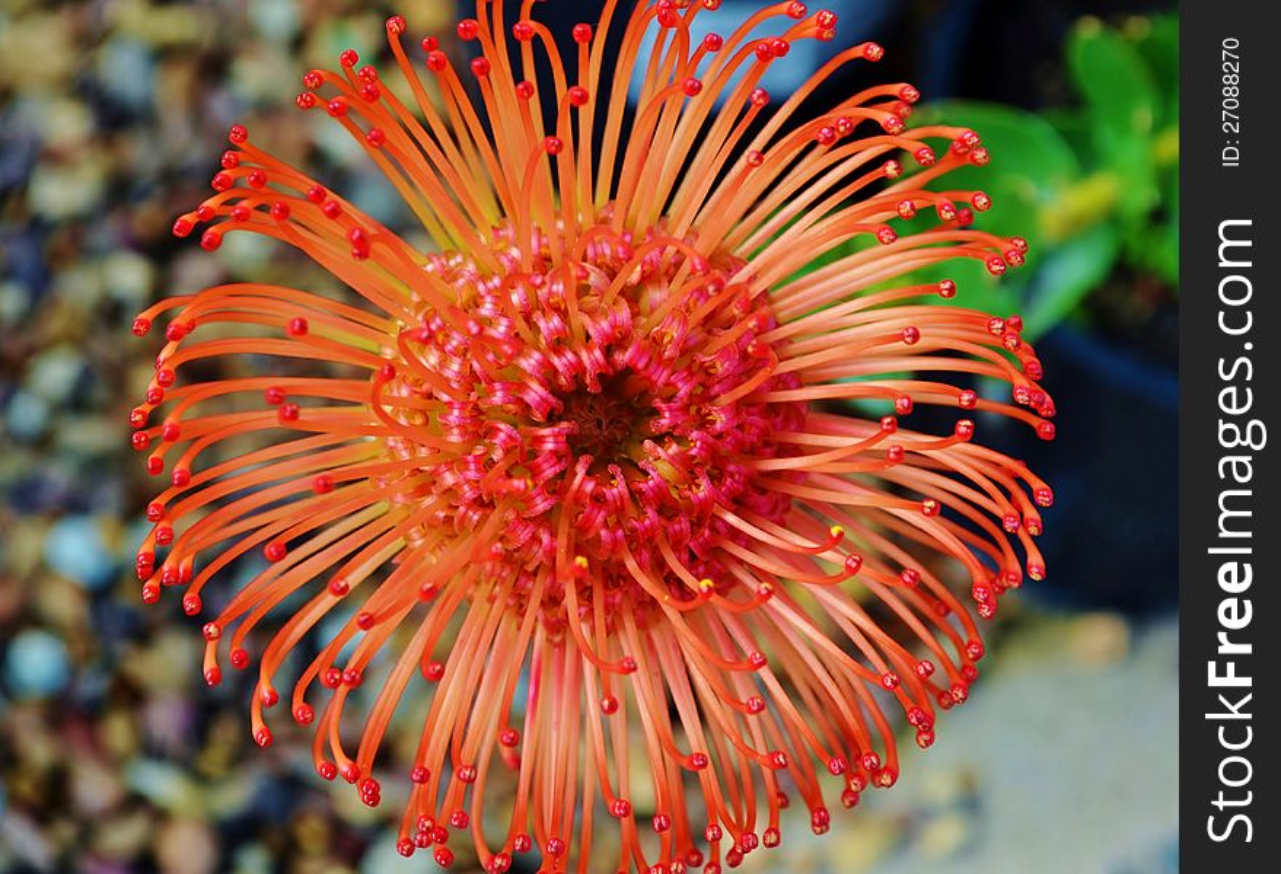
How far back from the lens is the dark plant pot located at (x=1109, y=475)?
It's 703mm away.

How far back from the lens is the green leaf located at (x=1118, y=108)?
It's 623mm away.

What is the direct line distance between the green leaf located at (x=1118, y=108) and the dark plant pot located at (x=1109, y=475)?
Approximately 142mm.

